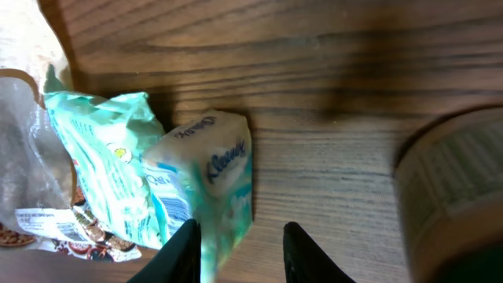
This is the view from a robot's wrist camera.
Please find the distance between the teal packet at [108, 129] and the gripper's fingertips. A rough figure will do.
Approximately 8 centimetres.
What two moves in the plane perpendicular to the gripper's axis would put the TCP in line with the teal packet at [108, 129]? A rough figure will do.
Left: 6 centimetres; up: 3 centimetres.
